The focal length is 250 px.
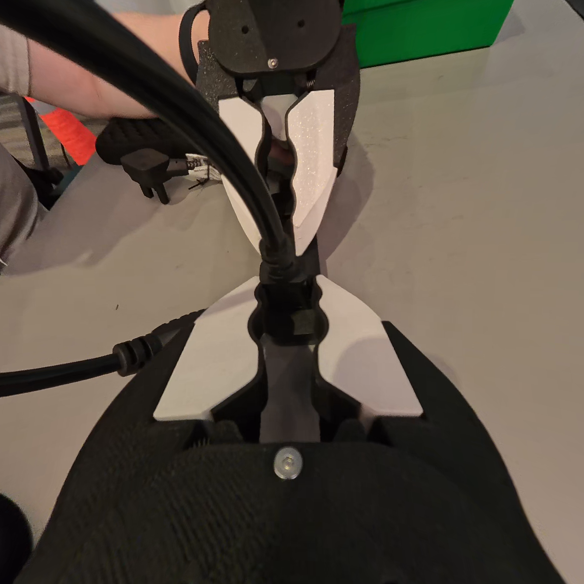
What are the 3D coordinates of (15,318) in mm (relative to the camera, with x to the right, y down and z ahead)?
(-248, 24, 219)

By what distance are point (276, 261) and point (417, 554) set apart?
91mm

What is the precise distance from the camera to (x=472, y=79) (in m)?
0.251

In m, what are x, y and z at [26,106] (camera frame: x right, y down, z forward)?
(-1.592, -1.115, 1.468)

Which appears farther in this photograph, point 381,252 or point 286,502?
point 381,252

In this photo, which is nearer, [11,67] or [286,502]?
[286,502]

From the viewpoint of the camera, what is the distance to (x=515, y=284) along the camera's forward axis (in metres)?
0.152

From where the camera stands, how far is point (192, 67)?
0.720 feet

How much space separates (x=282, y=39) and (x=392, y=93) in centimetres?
19.4

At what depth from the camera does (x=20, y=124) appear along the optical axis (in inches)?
85.93

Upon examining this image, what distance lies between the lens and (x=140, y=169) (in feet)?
0.695

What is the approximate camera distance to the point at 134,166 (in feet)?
0.700

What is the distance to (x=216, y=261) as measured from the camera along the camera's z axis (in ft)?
0.677

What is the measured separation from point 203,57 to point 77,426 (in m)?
0.243

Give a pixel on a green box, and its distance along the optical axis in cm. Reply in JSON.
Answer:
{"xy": [426, 28], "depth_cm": 26.1}

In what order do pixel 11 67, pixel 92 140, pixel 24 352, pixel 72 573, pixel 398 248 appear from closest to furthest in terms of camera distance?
pixel 72 573
pixel 398 248
pixel 24 352
pixel 11 67
pixel 92 140

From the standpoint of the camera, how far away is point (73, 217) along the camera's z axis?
0.274 m

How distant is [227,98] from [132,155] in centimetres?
13.6
